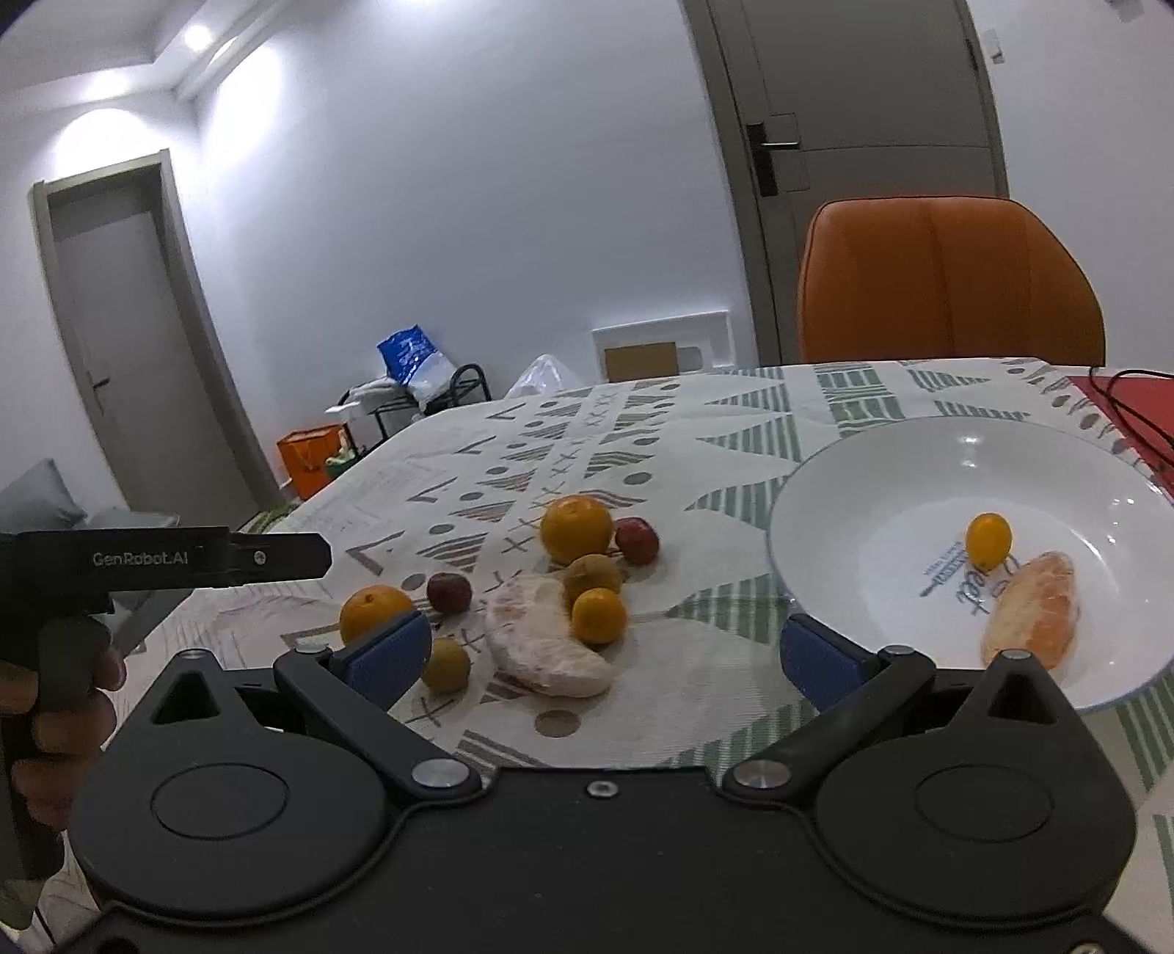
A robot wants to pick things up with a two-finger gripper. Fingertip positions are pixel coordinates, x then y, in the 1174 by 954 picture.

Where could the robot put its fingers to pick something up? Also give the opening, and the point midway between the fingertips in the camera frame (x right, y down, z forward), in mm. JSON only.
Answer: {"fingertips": [[473, 625], [649, 619]], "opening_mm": 90, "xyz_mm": [-22, 65, 251]}

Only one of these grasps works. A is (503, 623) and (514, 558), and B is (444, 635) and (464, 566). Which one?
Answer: B

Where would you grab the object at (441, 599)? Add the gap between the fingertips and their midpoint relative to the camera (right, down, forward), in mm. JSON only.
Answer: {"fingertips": [[412, 605], [494, 589]], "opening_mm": 50, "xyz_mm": [-83, 62, 289]}

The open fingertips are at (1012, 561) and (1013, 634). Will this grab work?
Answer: No

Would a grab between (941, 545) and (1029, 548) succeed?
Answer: Yes

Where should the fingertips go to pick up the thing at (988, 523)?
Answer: [[949, 553], [1023, 555]]

